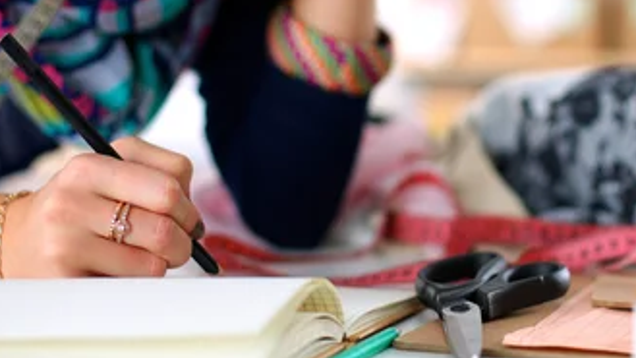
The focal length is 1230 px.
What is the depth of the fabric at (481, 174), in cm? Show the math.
Endpoints: (463, 118), (525, 217)
True span ~ 11.7 cm
Span in pixels = sqrt((525 - 463)**2 + (217 - 118)**2) = 117 px
Distance = focal length * true span / span in pixels = 1230 * 11.7 / 117 = 123.0 cm
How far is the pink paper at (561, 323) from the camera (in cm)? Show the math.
Endpoints: (504, 336), (632, 345)
True span ~ 7.1 cm
Span in pixels = sqrt((632 - 504)**2 + (345 - 336)**2) = 128 px
Distance = focal length * true span / span in pixels = 1230 * 7.1 / 128 = 68.2 cm
